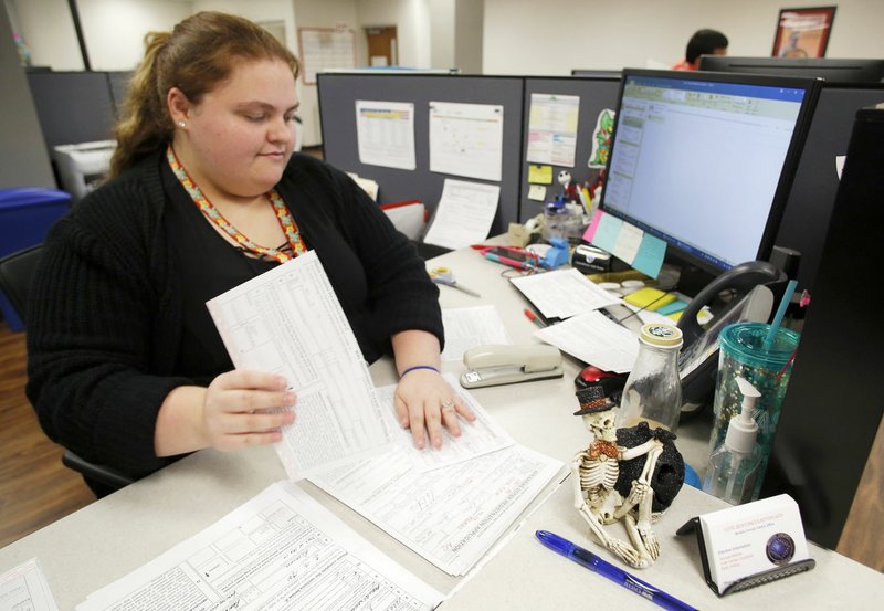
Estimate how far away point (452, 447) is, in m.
0.73
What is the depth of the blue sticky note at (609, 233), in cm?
132.2
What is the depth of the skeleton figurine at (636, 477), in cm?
52.4
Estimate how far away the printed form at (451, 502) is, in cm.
63.0
